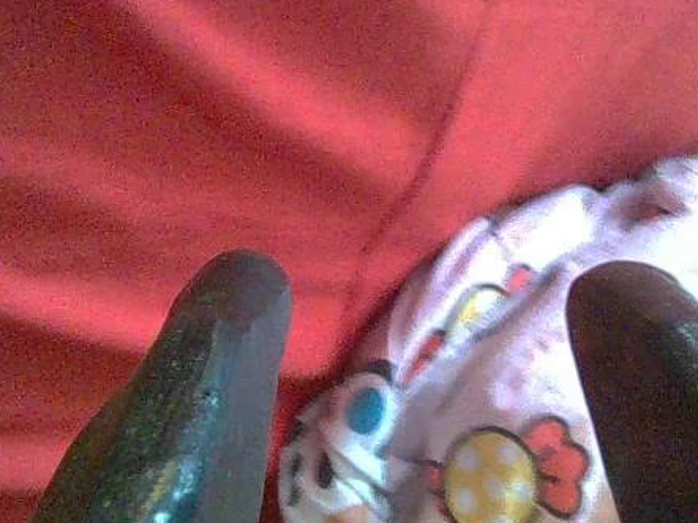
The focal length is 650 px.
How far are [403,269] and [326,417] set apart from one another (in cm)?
10.7

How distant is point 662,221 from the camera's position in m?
0.48

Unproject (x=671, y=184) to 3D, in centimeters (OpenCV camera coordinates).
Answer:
(27.3, -6.6, 52.0)

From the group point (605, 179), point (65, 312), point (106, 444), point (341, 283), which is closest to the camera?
point (106, 444)

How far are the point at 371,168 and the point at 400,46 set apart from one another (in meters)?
0.06

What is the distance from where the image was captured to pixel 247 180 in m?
0.21

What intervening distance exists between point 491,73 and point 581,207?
298 millimetres

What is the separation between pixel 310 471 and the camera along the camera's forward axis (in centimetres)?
38.5

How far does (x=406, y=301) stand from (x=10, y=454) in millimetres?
250

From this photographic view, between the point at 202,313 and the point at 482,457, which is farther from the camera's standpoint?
the point at 482,457

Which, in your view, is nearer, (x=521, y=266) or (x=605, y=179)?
(x=521, y=266)

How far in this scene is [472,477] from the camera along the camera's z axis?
0.38 metres

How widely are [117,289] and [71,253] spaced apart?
0.02 metres

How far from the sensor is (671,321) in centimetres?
7.4

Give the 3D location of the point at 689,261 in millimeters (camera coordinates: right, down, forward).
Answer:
(252, 0, 454)

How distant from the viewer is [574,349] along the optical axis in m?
0.10

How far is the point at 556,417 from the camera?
374 millimetres

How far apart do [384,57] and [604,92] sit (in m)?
0.24

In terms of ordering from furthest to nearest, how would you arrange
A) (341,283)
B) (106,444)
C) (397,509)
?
(397,509) → (341,283) → (106,444)

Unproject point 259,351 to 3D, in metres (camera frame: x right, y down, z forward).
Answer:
(-0.012, 0.012, 0.083)

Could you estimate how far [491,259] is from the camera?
0.44 metres

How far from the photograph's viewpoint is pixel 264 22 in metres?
0.16
